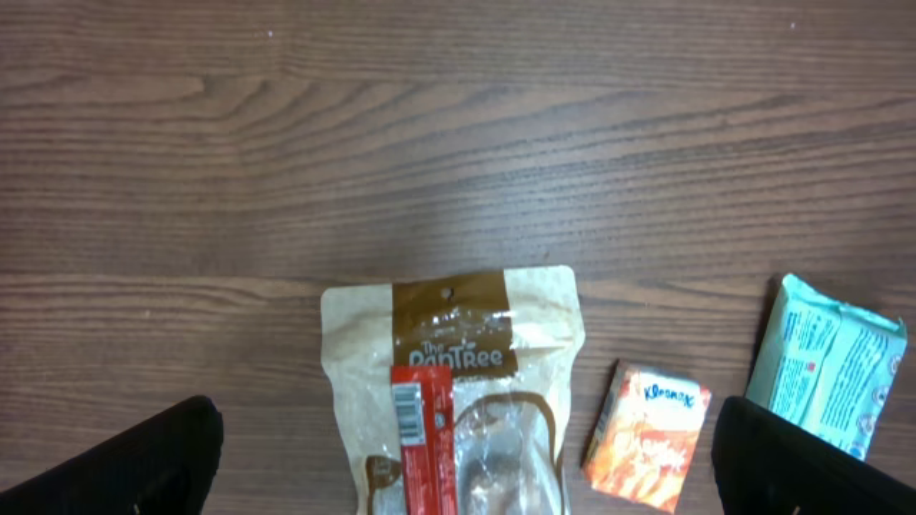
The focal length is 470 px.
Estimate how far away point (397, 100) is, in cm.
28.6
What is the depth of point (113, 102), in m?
0.283
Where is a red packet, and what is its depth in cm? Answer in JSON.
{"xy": [421, 384], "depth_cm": 25.3}
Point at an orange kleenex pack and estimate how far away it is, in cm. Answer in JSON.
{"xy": [653, 414], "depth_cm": 26.3}
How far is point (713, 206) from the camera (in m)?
0.291
